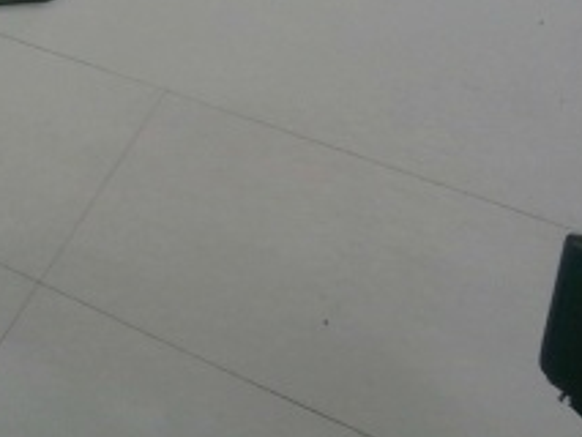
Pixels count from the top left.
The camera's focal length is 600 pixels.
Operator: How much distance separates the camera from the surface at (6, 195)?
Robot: Estimated at 20.6 centimetres.
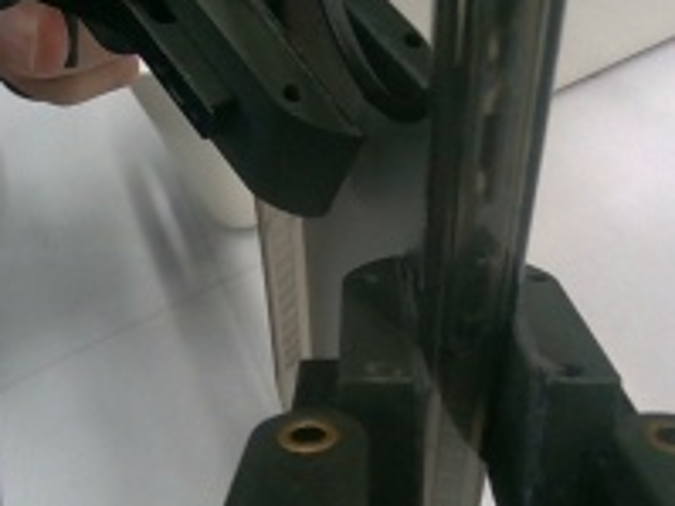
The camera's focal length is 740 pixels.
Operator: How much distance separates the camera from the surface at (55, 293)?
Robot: Estimated at 34.4 centimetres.
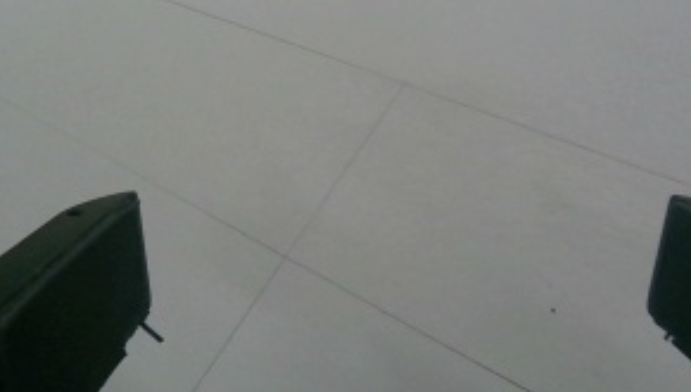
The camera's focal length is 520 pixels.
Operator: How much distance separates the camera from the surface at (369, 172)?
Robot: Estimated at 20.9 centimetres.
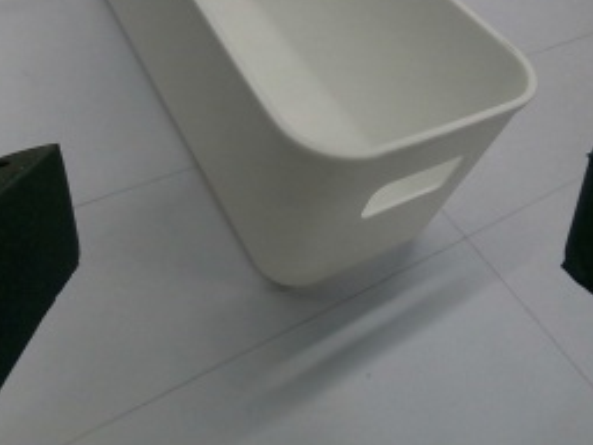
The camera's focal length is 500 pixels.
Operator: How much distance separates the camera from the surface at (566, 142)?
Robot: Estimated at 29.5 centimetres.
